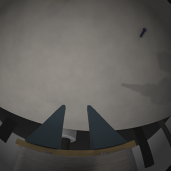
The bolt at pixel 143,32 sideways from the fingers: how far? Answer: Right by 15 cm.
How much further along its pointing direction must the tool tip go to reach the level of the bolt at pixel 143,32? Answer: Approximately 7 cm.
